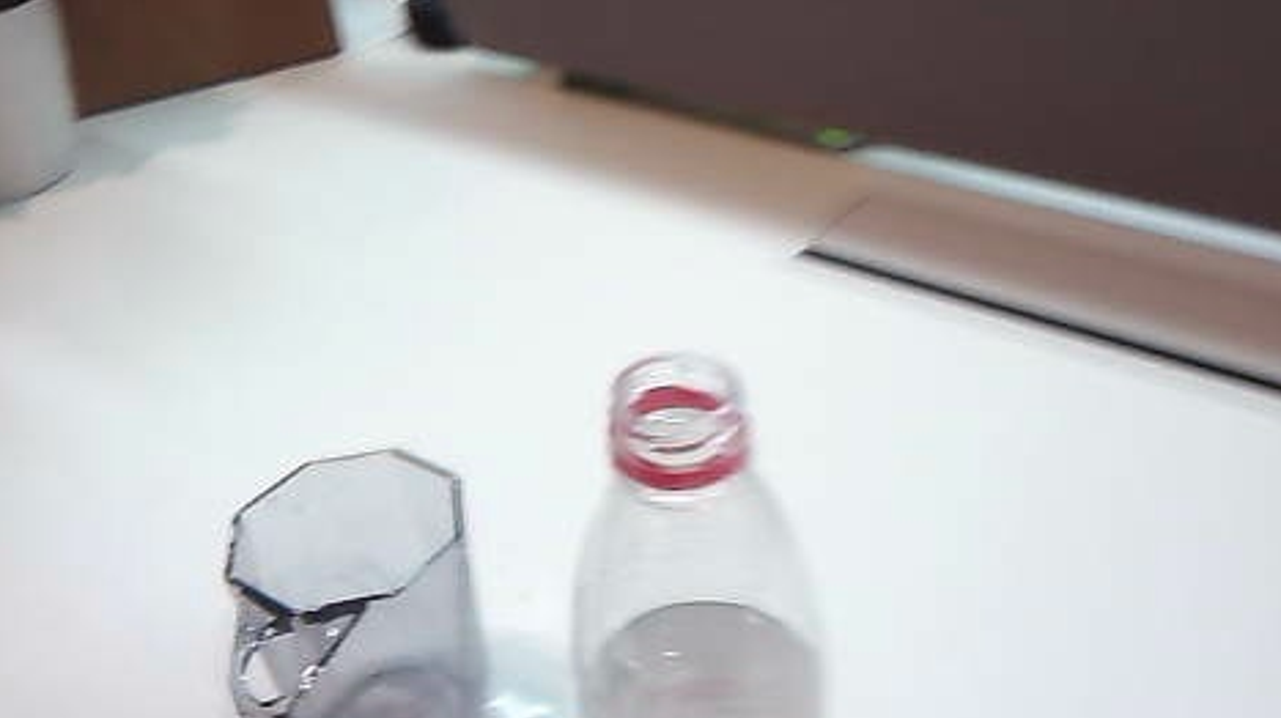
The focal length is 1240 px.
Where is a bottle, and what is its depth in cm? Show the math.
Position in the image: (692, 604)
Edge pixels: (576, 664), (817, 648)
Apparent span = sqrt((817 - 576)^2 + (664 - 648)^2) = 242 px
Physical span ≈ 5.8 cm
Distance from the camera = focal length * physical span / apparent span = 1240 * 5.8 / 242 = 29.7 cm
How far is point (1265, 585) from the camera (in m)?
0.518
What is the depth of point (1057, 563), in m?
0.535
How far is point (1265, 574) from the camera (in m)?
0.524
